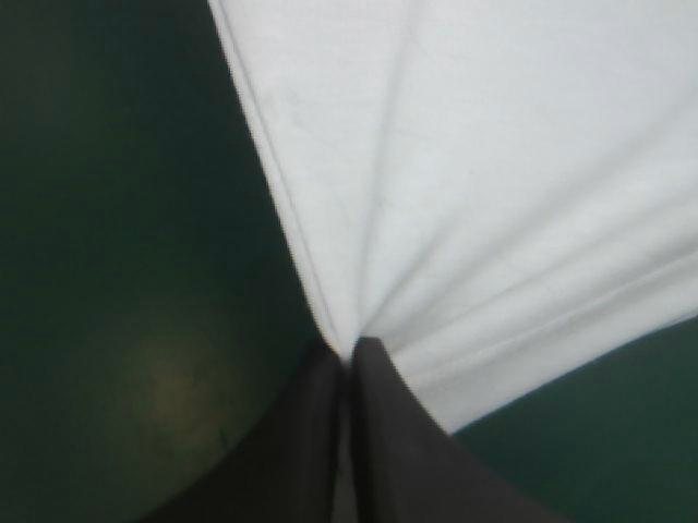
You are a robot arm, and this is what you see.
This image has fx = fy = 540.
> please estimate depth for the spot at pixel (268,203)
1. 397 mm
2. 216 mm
2
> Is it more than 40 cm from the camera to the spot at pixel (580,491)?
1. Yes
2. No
2
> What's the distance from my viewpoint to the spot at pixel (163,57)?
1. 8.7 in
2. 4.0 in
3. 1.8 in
1
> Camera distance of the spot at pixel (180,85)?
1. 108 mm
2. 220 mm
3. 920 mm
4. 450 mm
2
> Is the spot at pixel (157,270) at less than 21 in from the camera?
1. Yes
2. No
1
